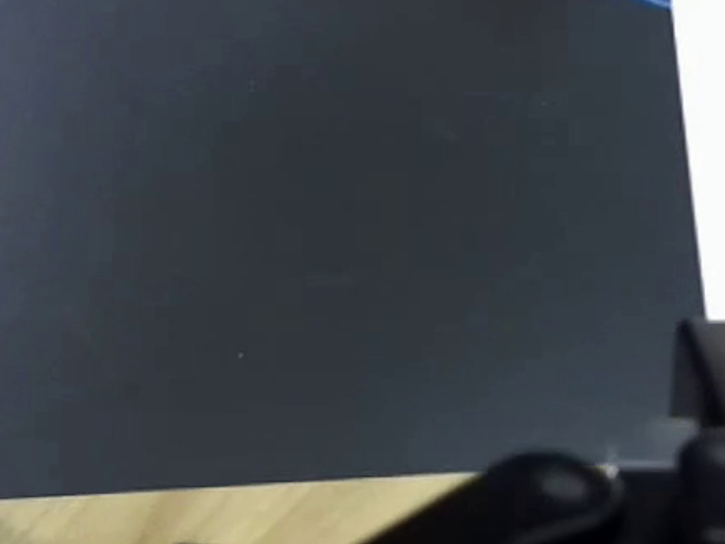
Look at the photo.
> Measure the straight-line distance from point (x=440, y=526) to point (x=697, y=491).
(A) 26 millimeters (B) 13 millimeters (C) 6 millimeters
A
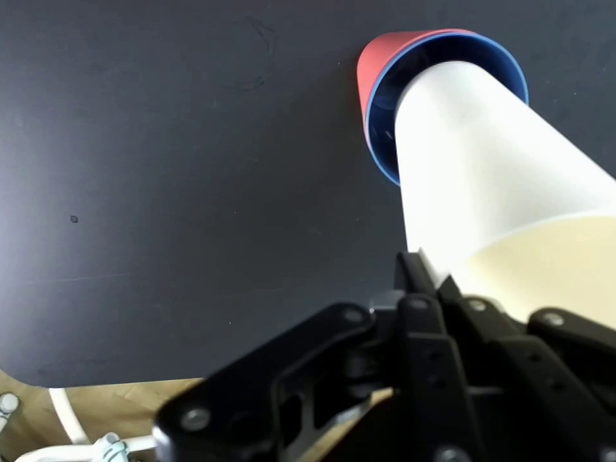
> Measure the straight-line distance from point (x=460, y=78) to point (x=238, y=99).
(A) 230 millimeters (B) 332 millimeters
A
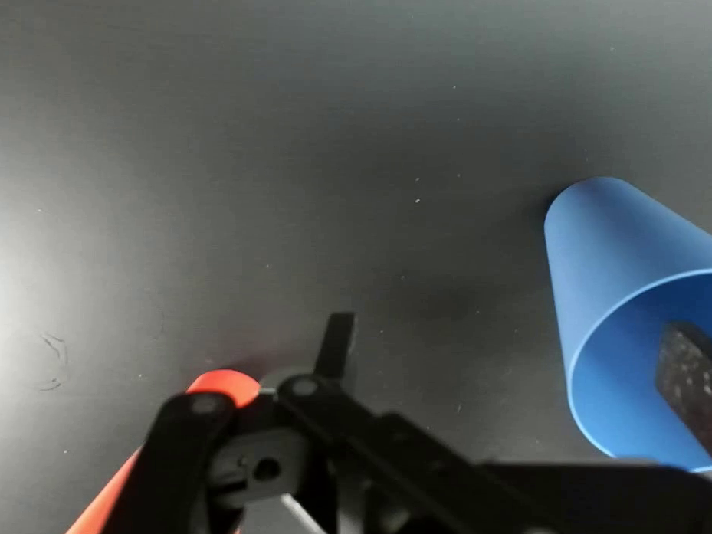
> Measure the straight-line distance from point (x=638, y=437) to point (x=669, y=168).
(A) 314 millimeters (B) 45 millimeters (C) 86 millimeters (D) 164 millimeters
D
